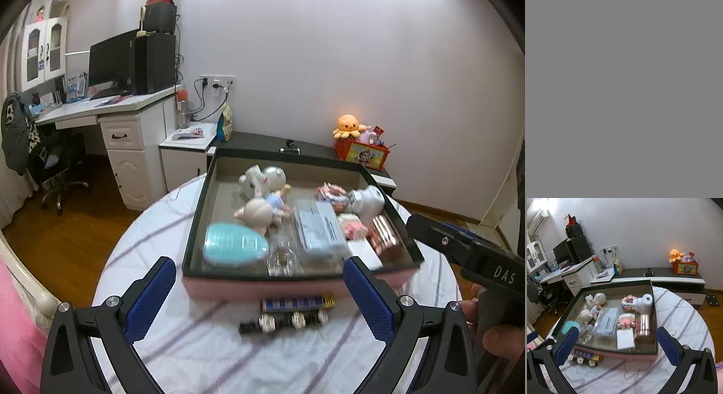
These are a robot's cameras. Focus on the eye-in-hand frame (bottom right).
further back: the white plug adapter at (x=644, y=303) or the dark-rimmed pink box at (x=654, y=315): the white plug adapter
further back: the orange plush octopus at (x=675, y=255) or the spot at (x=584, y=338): the orange plush octopus at (x=675, y=255)
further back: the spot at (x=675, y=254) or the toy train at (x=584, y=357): the spot at (x=675, y=254)
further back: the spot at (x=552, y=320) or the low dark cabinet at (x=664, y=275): the spot at (x=552, y=320)
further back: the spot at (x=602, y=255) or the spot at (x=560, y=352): the spot at (x=602, y=255)
